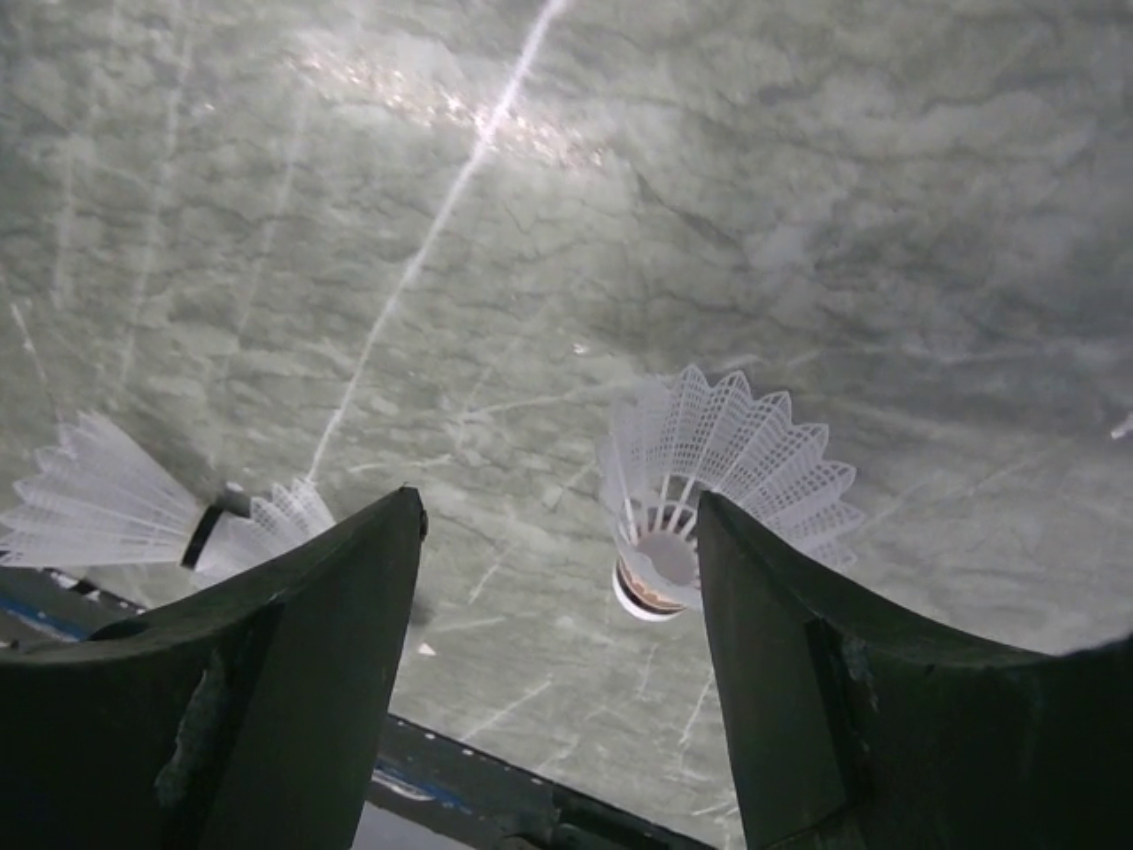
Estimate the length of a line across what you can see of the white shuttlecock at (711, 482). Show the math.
Actual size: about 6.6 cm
Edge pixels: (608, 513), (824, 450)
Apparent size = sqrt((824 - 608)^2 + (513 - 450)^2) = 225 px
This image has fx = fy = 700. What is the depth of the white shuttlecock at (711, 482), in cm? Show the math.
Depth = focal length * actual size / apparent size = 700 * 6.6 / 225 = 20.5 cm
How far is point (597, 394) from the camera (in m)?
0.196
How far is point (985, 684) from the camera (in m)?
0.043
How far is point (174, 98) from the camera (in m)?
0.181
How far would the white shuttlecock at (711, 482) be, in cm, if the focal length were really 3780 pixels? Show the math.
Depth = focal length * actual size / apparent size = 3780 * 6.6 / 225 = 110.9 cm
